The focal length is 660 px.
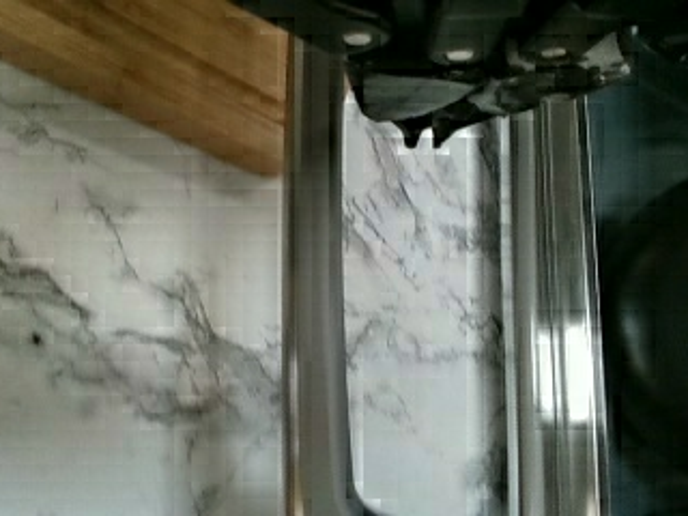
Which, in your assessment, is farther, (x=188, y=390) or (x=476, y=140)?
(x=476, y=140)

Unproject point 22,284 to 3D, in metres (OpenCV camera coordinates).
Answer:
(-0.101, 0.008, 0.204)

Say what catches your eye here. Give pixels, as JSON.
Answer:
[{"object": "handle", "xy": [314, 323]}]

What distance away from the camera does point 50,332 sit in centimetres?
20.8

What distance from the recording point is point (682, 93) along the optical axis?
46.1 centimetres

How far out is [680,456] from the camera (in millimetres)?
321

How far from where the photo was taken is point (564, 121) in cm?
33.1

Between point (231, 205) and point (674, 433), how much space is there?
0.22 m

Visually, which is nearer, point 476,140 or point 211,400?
point 211,400

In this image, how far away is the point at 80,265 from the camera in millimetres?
216

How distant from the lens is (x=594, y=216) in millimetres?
325

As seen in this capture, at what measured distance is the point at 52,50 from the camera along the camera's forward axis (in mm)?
199

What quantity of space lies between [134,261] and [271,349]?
0.07 m

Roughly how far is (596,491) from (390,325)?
0.12 metres

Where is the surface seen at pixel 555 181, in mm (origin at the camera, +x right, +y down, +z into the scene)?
(103, -37, 328)

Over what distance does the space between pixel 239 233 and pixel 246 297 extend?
25 millimetres

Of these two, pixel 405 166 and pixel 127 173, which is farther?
pixel 405 166

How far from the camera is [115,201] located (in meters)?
0.23
